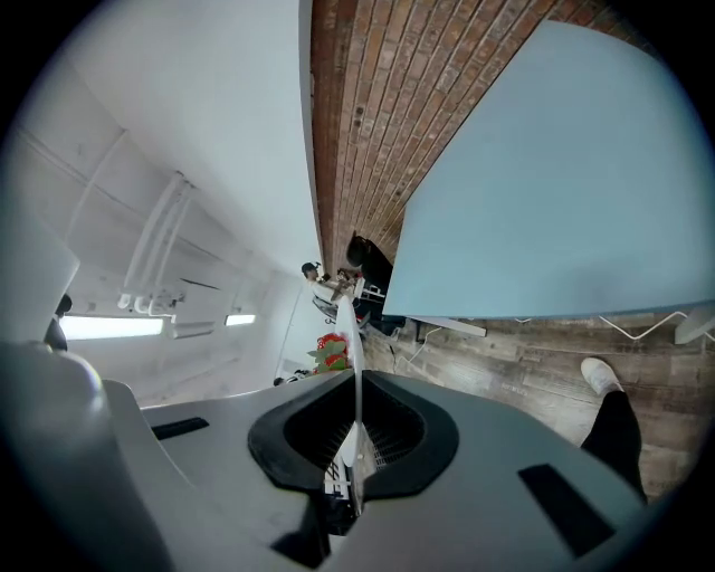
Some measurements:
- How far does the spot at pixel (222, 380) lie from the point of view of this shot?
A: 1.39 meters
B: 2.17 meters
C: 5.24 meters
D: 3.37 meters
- D: 3.37 meters
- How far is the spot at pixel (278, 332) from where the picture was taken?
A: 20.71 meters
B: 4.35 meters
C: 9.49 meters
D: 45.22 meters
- B: 4.35 meters
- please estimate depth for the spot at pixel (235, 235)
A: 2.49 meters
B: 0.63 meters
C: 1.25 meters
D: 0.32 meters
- A: 2.49 meters
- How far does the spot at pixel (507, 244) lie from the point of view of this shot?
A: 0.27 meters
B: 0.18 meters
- A: 0.27 meters
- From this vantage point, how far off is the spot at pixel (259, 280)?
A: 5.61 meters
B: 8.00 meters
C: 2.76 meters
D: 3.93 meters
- D: 3.93 meters
